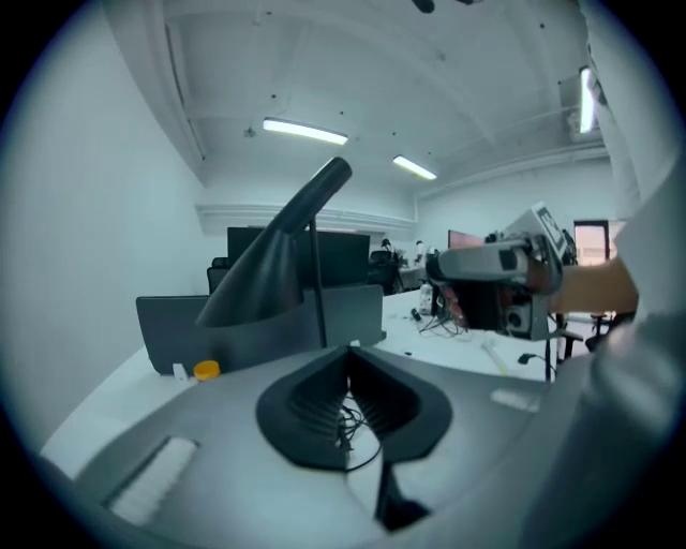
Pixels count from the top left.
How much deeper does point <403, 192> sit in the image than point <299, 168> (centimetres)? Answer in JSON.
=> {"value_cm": 121.7}
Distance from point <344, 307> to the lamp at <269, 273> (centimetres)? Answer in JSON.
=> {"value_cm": 39.9}
